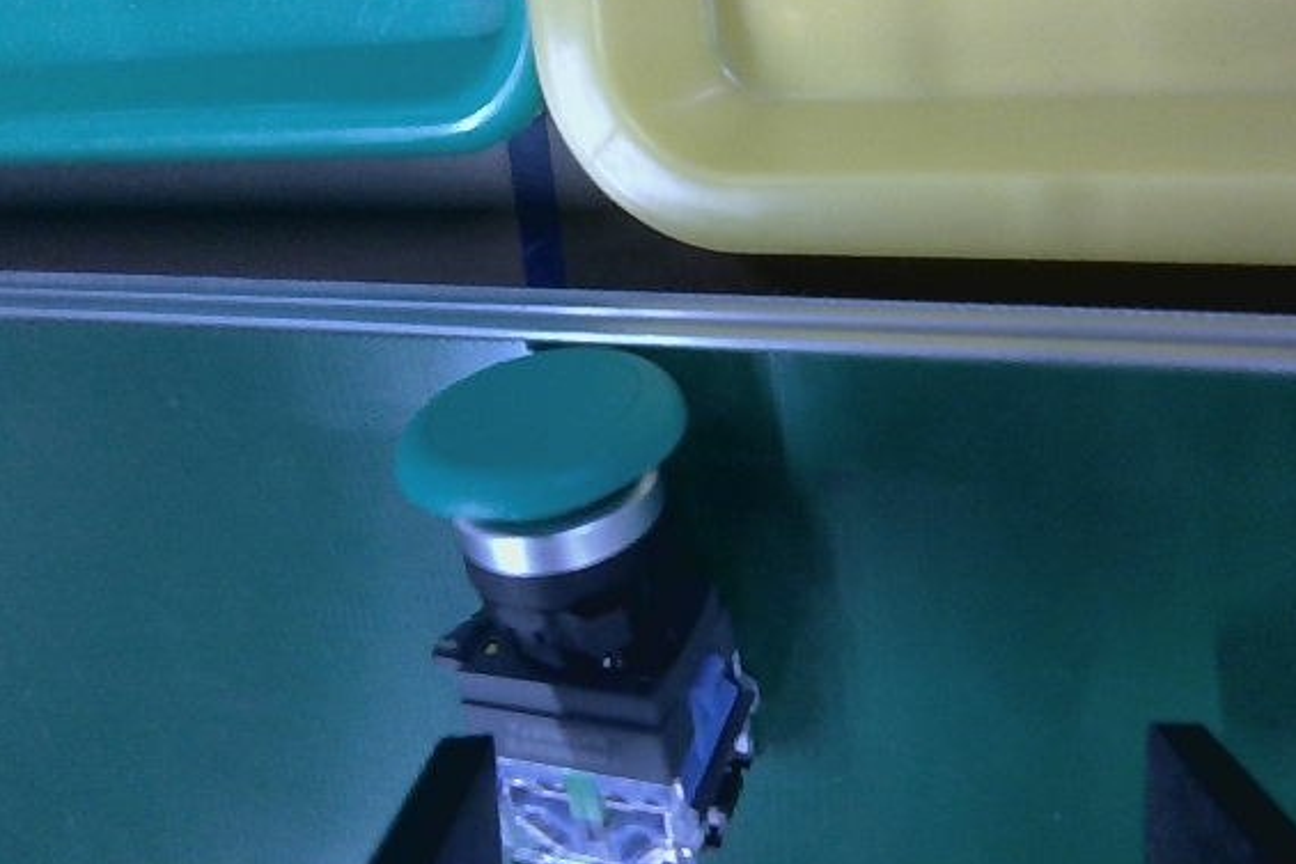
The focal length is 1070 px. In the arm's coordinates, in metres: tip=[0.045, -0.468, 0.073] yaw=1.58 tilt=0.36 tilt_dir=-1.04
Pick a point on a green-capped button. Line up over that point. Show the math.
Green-capped button: at (544, 434)
Spot straight below the gripper: (832, 712)
Gap right in the picture ≈ -0.037 m
Gap up in the picture ≈ 0.051 m
Picture right, in the arm's axes = (cos(yaw), sin(yaw)) = (cos(1.58), sin(1.58)) = (-0.009, 1.000)
Picture up, in the arm's axes = (-sin(yaw), cos(yaw)) = (-1.000, -0.009)
Move = gap right × picture right + gap up × picture up = -0.037 × (-0.009, 1.000) + 0.051 × (-1.000, -0.009) = (-0.051, -0.037) m
New position = tip + move = (0.045, -0.468) + (-0.051, -0.037) = (-0.006, -0.505) m
Length of the move = √((-0.051)² + (-0.037)²) = 0.063 m
Lined up to begin with (within 0.02 m)? 0.063 ≥ 0.02, so no
